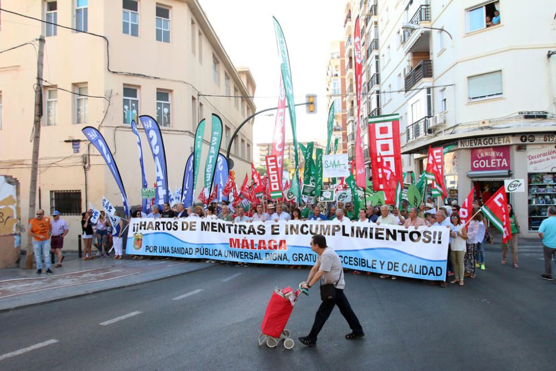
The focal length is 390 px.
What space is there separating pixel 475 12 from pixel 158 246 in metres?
18.8

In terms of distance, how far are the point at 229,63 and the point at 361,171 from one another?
61.9ft

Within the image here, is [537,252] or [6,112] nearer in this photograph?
[537,252]

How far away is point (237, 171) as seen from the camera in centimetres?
3278

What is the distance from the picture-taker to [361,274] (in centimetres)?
967

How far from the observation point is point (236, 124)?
3300 cm

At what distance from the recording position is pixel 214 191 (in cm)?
1603

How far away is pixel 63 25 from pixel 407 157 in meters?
23.2

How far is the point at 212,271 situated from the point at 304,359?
643 cm

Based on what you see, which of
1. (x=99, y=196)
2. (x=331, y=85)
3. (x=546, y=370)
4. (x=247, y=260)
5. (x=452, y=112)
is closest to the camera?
(x=546, y=370)

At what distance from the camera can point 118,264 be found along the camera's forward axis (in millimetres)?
12211

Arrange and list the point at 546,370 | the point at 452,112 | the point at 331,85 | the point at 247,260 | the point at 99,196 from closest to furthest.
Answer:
the point at 546,370, the point at 247,260, the point at 99,196, the point at 452,112, the point at 331,85

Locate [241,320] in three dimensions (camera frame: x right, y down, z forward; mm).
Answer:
(-570, 2113, 6172)

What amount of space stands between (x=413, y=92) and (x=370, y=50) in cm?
1665

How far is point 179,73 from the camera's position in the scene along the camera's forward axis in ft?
61.6

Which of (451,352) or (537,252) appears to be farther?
(537,252)

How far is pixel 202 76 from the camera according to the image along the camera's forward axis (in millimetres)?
21547

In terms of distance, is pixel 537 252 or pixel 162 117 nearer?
pixel 537 252

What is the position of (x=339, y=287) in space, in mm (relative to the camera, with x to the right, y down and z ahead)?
(810, 1348, 5199)

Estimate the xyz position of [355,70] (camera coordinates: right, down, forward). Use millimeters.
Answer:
(2835, -4206, 14422)

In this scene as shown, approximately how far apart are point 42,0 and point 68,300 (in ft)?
50.7

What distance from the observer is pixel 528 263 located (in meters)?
11.2

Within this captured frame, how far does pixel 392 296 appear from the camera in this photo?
754 cm
